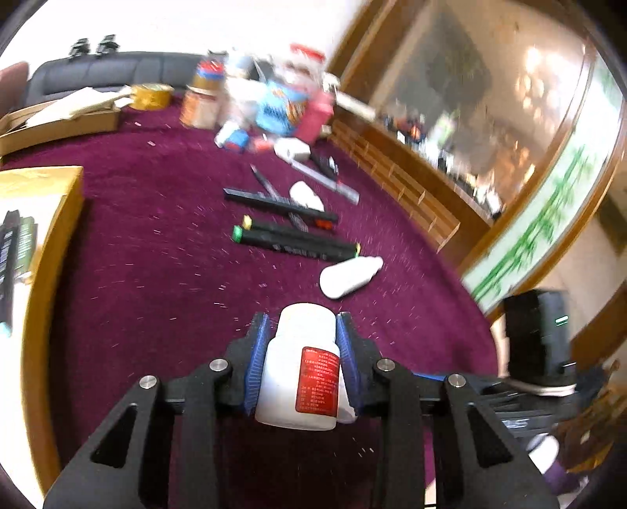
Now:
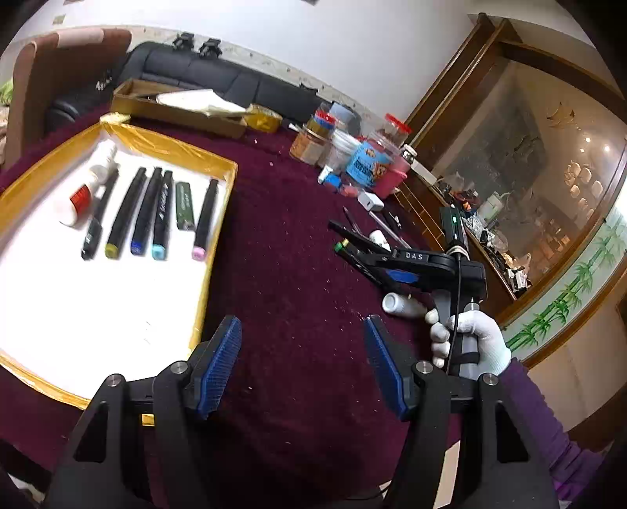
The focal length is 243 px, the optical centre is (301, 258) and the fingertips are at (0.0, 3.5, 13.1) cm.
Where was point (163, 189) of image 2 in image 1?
[6, 240]
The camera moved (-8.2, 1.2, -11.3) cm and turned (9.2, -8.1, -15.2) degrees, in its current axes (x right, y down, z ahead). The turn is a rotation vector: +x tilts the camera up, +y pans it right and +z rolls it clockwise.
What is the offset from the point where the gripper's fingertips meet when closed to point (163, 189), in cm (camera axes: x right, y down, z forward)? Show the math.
In image 1: (6, 240)
Lens distortion: too large to triangulate
Estimated depth ~ 24.1 cm
Right of the camera ~ -16.1 cm
Down from the camera ~ -7.9 cm
From the fingertips = (right, down, depth) - fingertips = (-16.1, -7.9, 24.1) - (0.0, 3.5, 13.1) = (-16.1, -11.4, 11.0) cm
Between the fingers? no
